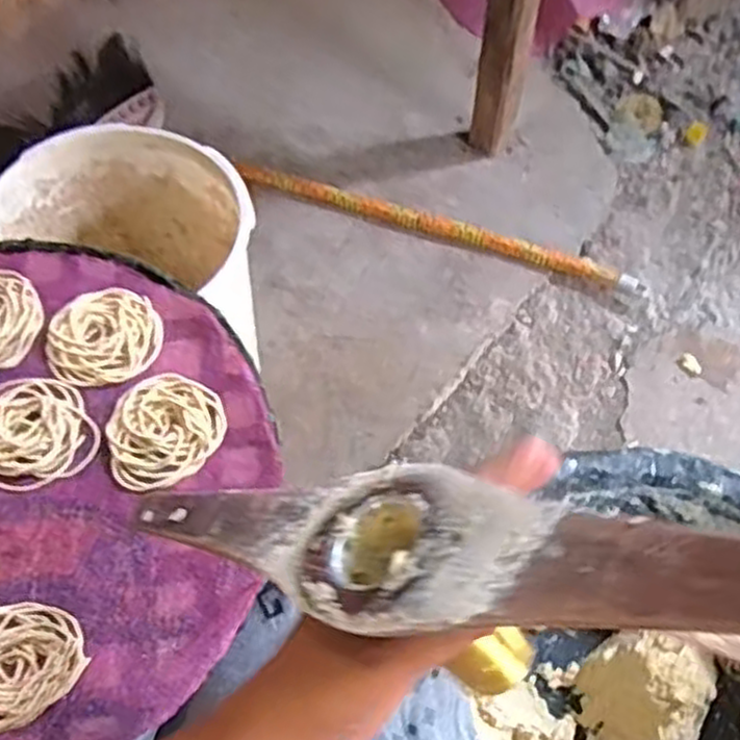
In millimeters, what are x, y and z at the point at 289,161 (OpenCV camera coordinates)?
(-109, -267, 1180)

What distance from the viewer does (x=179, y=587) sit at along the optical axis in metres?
0.410

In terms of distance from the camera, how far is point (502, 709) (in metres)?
0.666

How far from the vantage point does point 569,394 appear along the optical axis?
961 millimetres

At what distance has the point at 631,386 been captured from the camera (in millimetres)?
964

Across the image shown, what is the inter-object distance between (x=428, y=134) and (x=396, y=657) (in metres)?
1.042

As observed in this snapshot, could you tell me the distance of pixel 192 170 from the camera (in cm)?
83.2

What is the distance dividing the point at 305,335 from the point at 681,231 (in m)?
0.525

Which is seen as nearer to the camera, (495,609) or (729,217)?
(495,609)

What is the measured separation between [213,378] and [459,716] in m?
0.263

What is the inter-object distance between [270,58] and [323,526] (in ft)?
3.842

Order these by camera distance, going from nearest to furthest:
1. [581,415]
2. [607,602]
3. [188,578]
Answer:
[607,602] → [188,578] → [581,415]

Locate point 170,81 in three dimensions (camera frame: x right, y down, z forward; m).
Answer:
(-0.298, -0.407, 1.316)

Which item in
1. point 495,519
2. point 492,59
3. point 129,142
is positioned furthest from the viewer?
point 492,59

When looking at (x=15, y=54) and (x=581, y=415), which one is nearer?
(x=581, y=415)

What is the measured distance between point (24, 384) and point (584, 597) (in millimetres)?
389

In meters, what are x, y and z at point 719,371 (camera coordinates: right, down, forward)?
(0.425, 0.009, 0.975)

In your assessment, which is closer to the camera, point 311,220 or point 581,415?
point 581,415

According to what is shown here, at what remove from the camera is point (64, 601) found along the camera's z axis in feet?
1.333

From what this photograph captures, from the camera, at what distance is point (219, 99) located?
1.286 meters

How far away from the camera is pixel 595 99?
1.244 metres

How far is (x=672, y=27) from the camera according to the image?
4.284 feet

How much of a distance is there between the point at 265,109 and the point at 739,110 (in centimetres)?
68.0
